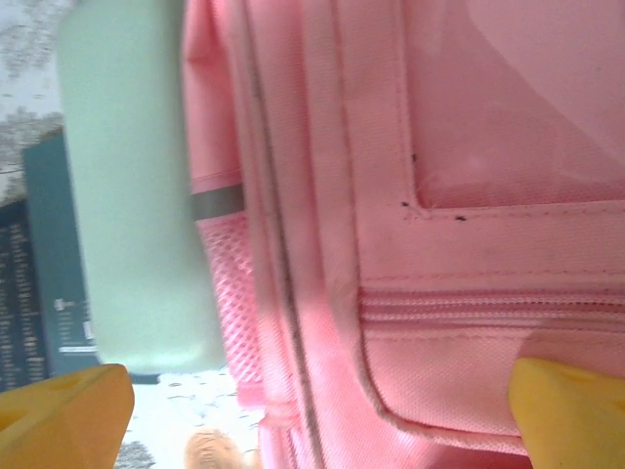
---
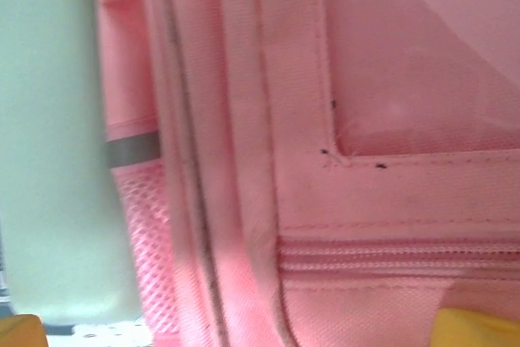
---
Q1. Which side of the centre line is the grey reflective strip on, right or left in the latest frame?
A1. Left

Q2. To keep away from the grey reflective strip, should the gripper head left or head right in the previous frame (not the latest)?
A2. Right

